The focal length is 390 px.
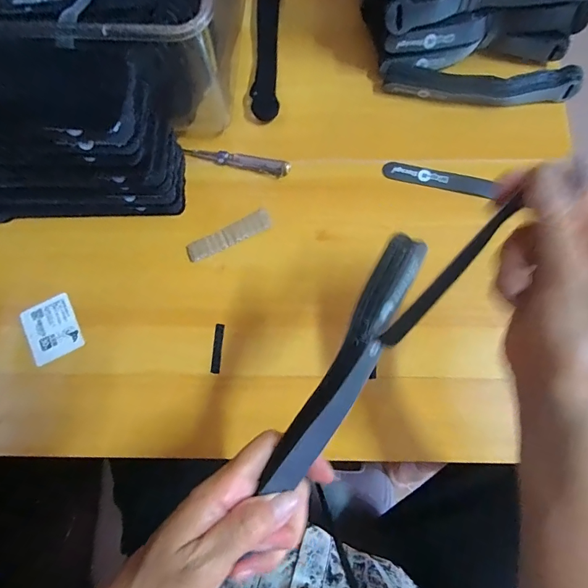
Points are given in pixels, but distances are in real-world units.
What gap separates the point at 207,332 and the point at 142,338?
0.06 meters

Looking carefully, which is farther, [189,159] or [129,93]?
[189,159]

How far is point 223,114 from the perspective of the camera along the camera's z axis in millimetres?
431

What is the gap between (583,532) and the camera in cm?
20.6

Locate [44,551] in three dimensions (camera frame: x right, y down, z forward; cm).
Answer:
(-28.4, 29.6, 45.5)

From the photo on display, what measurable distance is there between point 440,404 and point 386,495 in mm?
281

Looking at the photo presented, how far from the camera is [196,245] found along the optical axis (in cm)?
40.9

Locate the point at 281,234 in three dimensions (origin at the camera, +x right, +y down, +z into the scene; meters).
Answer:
(-0.012, -0.060, 0.403)

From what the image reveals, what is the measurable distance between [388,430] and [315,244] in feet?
0.64

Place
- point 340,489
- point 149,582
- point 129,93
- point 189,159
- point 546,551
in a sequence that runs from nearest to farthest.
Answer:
1. point 149,582
2. point 546,551
3. point 129,93
4. point 189,159
5. point 340,489

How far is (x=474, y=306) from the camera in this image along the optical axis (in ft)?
1.13

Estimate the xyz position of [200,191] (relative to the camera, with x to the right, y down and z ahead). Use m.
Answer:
(-0.096, -0.106, 0.426)

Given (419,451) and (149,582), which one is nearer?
(149,582)

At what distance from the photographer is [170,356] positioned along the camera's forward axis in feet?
1.25

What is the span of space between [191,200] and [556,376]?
365 mm

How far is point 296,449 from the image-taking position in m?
0.21

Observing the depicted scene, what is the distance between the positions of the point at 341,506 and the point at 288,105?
1.652 feet

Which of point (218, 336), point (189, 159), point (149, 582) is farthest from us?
point (189, 159)

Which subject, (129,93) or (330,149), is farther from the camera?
(330,149)

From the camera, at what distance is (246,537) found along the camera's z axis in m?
0.19

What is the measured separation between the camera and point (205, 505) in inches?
7.96

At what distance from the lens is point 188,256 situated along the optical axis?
0.41 metres

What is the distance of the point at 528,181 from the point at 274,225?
0.25 meters
